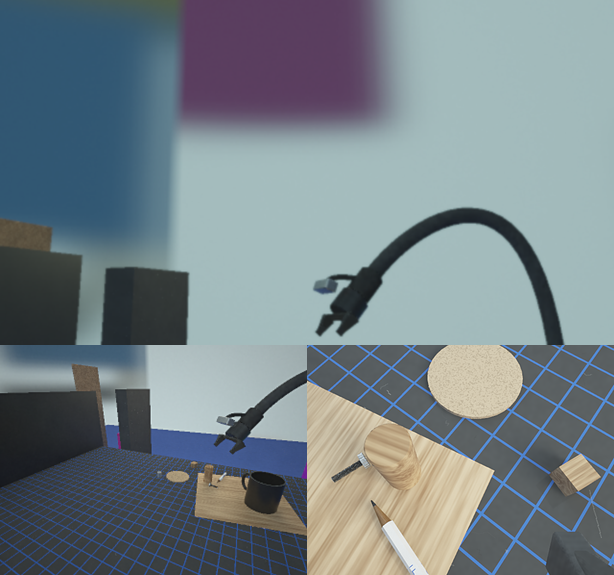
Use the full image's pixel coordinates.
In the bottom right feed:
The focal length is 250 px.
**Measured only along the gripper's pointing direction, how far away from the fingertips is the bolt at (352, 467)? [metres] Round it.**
0.13 m

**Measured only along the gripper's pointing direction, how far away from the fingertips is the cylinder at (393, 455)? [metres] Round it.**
0.08 m

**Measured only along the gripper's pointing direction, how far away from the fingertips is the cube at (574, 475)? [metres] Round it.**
0.10 m

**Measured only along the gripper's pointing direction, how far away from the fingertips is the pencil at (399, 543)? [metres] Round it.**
0.08 m

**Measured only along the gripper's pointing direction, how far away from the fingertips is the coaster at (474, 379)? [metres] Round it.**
0.19 m

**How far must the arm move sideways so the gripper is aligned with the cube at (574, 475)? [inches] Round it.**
right 5 in

